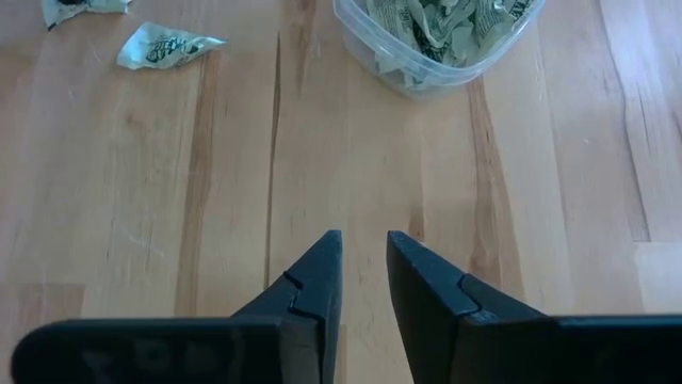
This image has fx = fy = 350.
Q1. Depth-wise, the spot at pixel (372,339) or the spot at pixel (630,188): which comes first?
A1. spot at pixel (372,339)

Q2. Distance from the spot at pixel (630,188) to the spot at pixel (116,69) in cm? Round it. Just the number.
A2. 32

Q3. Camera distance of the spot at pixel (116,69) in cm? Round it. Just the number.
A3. 20

